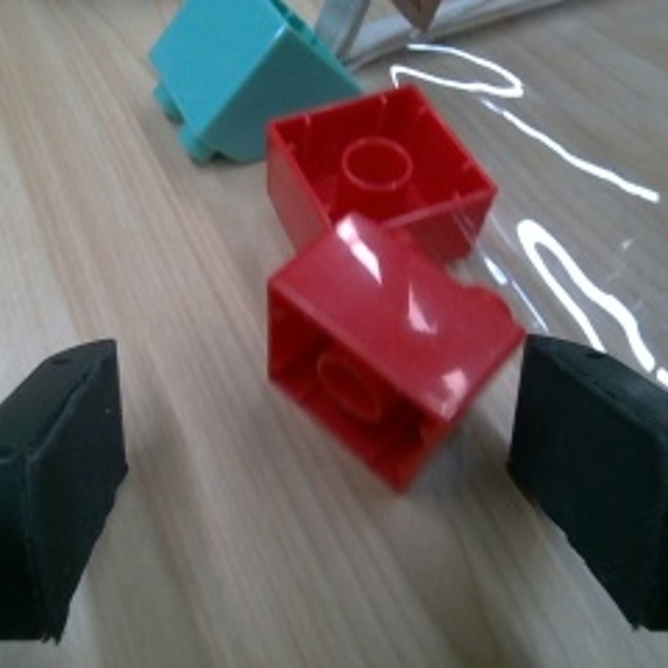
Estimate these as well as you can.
Q1. Before the grasp: does the tilted red brick at pixel [382, 340] fit within a 0.05 metres grip aperture? Answer in JSON.
A1. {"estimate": true}

Q2. Work out how far the teal brick at pixel [246, 62] is from the camera's viewpoint. Give it in metres. Answer in JSON.
A2. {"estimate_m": 0.119}

